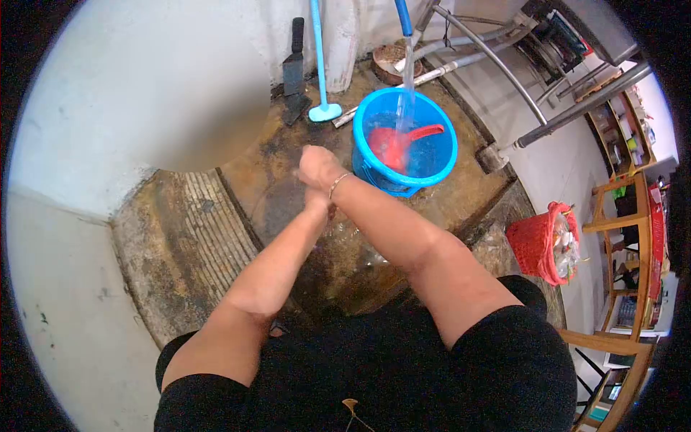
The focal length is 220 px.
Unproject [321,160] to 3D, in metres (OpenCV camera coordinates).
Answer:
(-0.045, -0.106, 0.381)

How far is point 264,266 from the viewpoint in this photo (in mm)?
299

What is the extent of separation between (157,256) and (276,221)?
17.48 inches

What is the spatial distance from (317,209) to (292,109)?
1.647 ft

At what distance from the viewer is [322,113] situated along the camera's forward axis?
0.660 m

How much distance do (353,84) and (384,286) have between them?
73.2 cm

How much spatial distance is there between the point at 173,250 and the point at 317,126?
0.631 meters

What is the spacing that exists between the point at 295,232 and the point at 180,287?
0.510 m

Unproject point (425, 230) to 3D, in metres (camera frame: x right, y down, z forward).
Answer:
(0.104, 0.012, 0.282)

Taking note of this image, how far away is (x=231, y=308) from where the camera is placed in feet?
0.781

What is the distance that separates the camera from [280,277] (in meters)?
0.314

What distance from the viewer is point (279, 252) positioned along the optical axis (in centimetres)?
32.5

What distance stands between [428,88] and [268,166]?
72.7 cm

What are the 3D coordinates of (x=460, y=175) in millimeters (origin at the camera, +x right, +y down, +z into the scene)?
(439, -175, 766)

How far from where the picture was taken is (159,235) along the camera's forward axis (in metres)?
0.535

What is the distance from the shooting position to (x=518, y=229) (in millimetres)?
614

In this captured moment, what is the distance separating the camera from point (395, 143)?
22.67 inches

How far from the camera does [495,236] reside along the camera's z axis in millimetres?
568
